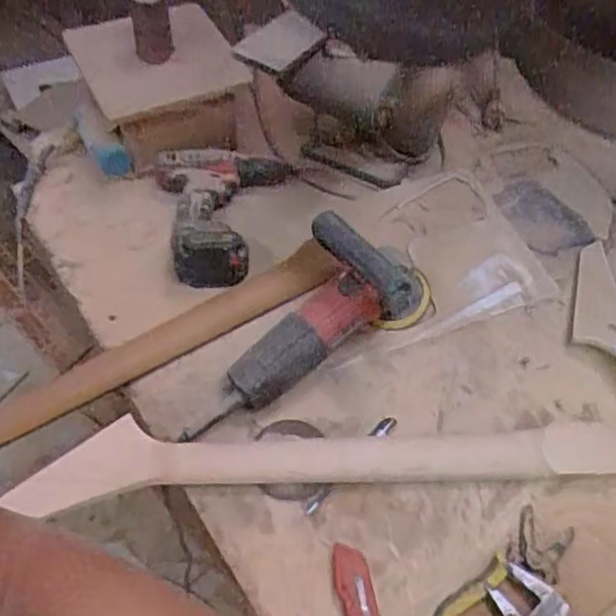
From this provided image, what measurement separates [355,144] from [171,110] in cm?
25.9

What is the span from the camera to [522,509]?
26.16 inches

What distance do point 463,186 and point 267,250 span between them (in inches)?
11.48

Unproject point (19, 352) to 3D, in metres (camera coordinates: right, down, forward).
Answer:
(-0.682, 0.105, 1.539)

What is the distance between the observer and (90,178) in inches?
35.88

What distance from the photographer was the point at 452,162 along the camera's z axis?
97.1 cm

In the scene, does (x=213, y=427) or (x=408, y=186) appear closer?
(x=213, y=427)

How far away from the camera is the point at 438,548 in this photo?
0.651m

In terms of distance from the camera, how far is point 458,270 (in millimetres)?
887

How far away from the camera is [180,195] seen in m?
0.877

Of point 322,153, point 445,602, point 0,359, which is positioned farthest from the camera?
point 0,359

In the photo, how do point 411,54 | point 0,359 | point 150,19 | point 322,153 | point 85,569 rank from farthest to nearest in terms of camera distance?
point 0,359 > point 322,153 > point 150,19 > point 411,54 > point 85,569

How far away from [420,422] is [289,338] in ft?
0.579

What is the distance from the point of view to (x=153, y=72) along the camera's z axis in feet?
3.024

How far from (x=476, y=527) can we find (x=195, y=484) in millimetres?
290

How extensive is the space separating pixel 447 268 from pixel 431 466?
1.011 feet

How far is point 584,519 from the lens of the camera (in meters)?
0.669

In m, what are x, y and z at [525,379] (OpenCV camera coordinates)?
(0.258, 0.085, 0.769)

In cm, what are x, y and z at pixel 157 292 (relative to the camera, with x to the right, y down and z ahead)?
(-19.2, -2.0, 82.9)

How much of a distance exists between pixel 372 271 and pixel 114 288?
35.4cm

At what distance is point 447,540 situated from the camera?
0.656 metres

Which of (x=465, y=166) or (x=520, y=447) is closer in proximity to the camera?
(x=520, y=447)

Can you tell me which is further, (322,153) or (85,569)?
(322,153)
